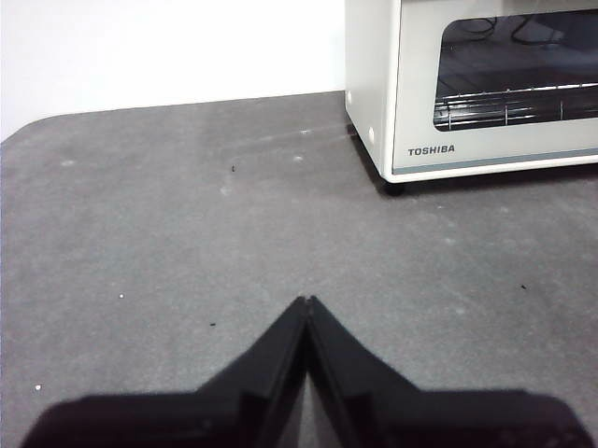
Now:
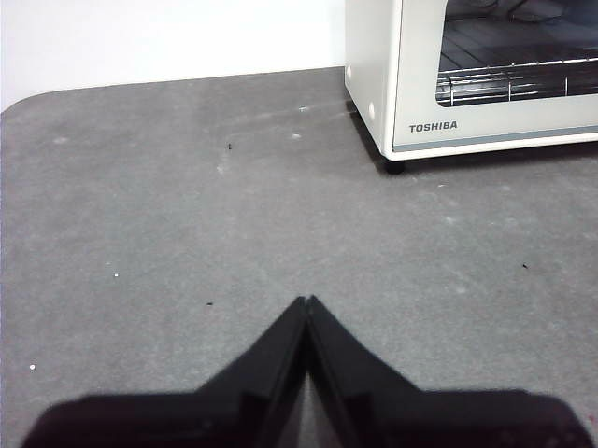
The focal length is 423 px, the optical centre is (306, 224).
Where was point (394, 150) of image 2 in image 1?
[394, 173]
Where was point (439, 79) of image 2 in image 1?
[437, 104]
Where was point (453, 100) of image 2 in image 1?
[451, 124]
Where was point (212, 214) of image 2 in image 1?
[216, 235]
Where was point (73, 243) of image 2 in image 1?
[79, 264]
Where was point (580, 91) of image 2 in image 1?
[575, 115]
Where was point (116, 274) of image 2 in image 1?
[121, 295]
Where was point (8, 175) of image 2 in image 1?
[16, 197]
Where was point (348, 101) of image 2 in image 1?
[349, 124]
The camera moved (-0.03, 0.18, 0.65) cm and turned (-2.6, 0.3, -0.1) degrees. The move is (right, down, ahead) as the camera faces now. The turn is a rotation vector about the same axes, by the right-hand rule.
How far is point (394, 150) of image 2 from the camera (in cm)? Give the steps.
In image 1: (394, 173)
Lens distortion: small
Without the rotation = (394, 173) rotated by (2.6, -0.3, 0.1) degrees = (392, 154)
Parallax in y = 154 - 150 = 4 px, too small to triangulate
Depth by eye: about 36.8 cm
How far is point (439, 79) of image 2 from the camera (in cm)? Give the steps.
In image 1: (437, 104)
Lens distortion: small
Without the rotation = (437, 104) rotated by (2.6, -0.3, 0.1) degrees = (437, 83)
Parallax in y = 83 - 79 = 4 px, too small to triangulate
Depth by eye: about 33.7 cm
